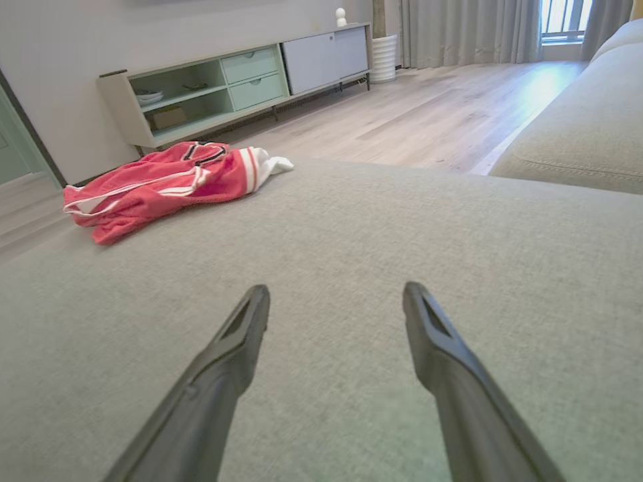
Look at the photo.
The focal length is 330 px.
- What's the z-distance of pixel (497,114) from the camera in inches? Roughly is fine. Just the number.
= 72
- In terms of distance from the camera, does pixel (624,391) exceed pixel (244,318)? (Y/N)
= Y
- From where the camera sits, does pixel (550,307) lie nearer than pixel (32,166)? (Y/N)
= Y
- Depth reading at pixel (276,56) in inches? Roughly is fine. Just the number.
= 88
- distance from camera to pixel (362,344) in inches? Roughly is fine. Just the number.
= 7
- What's the spatial distance between pixel (550,307) and pixel (497,114) in inches? Roughly is fine. Just the number.
= 79
